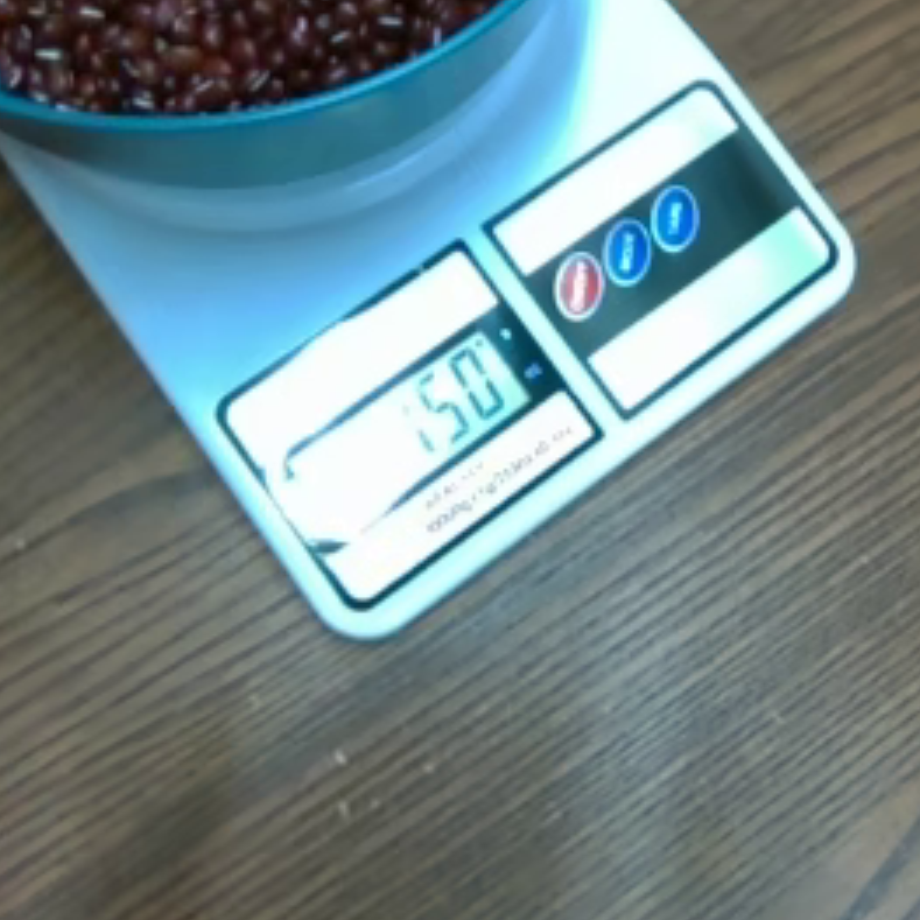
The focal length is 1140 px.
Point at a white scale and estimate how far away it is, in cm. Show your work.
Position in the image: (428, 327)
Endpoints: (172, 398), (695, 36)
Size in the image = √((695 − 172)² + (398 − 36)²) = 636 px
Real size ≈ 15.0 cm
Depth = focal length × real size ÷ size in the image = 1140 × 15.0 ÷ 636 = 26.9 cm
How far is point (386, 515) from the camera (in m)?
0.247
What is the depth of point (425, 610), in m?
0.245
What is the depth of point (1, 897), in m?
0.237
